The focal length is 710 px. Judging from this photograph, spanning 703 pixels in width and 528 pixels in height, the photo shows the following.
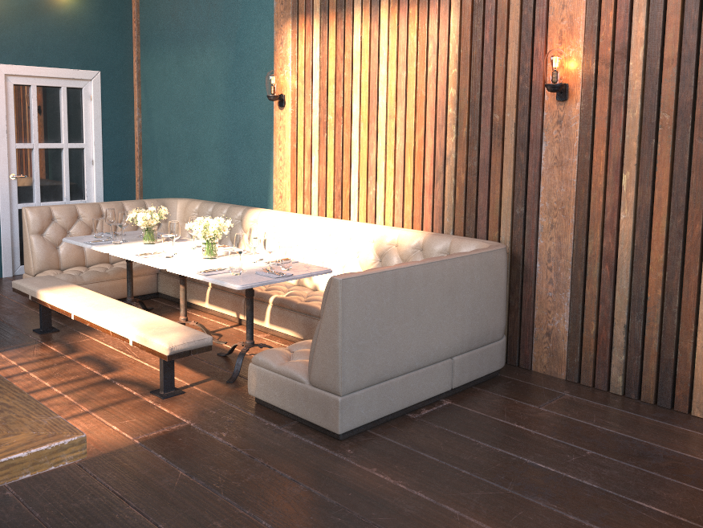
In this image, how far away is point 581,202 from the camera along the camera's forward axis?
14.6 ft

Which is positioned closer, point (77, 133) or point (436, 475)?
point (436, 475)

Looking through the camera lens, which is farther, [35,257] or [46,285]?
[35,257]

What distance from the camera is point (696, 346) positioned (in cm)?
414

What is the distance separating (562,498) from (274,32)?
15.4 feet

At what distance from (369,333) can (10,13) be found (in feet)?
18.7

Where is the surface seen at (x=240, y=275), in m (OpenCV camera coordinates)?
(-0.70, 0.07, 4.48)

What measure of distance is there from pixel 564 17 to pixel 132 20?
17.9 feet

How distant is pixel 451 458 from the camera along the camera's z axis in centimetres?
356

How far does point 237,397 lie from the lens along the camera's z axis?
4281mm

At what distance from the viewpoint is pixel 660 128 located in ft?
13.3

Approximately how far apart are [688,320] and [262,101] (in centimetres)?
416

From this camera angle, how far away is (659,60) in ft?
13.1

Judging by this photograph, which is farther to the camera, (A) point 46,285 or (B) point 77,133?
(B) point 77,133

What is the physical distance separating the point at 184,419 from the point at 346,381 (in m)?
0.97

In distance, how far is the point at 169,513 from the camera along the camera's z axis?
301cm

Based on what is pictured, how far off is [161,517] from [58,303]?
2.46 metres

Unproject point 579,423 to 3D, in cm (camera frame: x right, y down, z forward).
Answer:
(126, 88, 401)

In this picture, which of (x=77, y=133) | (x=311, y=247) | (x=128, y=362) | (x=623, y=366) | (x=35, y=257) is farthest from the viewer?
(x=77, y=133)

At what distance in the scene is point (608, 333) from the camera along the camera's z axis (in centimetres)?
443

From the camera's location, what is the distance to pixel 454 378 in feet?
14.2

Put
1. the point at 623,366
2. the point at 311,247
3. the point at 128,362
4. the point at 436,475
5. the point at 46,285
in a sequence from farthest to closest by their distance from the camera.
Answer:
1. the point at 311,247
2. the point at 46,285
3. the point at 128,362
4. the point at 623,366
5. the point at 436,475

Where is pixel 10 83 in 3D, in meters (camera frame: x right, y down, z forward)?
(-3.54, -1.87, 7.19)
